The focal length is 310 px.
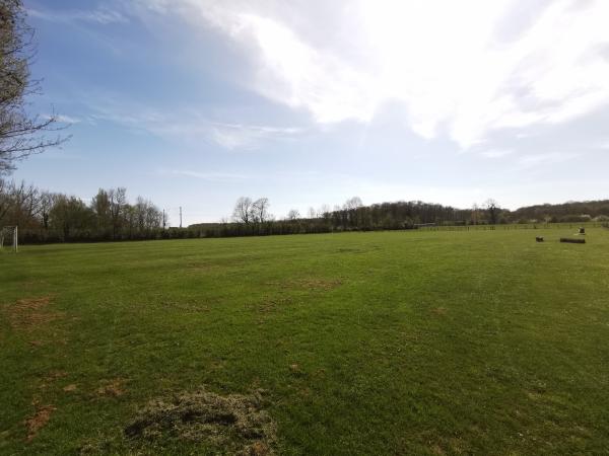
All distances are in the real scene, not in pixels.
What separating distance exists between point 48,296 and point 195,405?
1292cm

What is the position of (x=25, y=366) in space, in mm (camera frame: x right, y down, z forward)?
(-6696, 3330, 7402)

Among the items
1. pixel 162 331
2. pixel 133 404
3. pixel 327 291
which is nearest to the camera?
pixel 133 404

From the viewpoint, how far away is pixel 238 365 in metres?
7.29

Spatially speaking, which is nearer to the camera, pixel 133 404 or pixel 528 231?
pixel 133 404

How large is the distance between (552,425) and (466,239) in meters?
46.3

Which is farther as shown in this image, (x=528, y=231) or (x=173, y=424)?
(x=528, y=231)

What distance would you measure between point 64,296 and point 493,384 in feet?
55.1

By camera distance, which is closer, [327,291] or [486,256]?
[327,291]

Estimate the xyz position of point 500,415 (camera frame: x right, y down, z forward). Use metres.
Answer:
(3.50, 3.36, 5.49)

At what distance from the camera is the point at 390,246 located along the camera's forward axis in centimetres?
3625

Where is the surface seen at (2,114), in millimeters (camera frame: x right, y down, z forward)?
(-6273, -2372, 6398)

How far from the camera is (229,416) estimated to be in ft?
17.6

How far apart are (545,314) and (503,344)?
3932 mm

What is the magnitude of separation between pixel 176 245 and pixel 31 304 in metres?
36.4

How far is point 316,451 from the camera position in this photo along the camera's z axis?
15.4 ft

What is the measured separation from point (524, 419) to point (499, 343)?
3.52m

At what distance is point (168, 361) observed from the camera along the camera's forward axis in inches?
299

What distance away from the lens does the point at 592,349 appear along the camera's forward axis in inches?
323

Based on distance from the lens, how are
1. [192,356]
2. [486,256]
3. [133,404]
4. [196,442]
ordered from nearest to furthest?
[196,442] < [133,404] < [192,356] < [486,256]

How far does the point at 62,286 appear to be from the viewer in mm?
16359

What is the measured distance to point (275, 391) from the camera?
20.4 ft

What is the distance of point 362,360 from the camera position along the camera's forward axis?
7.59 meters
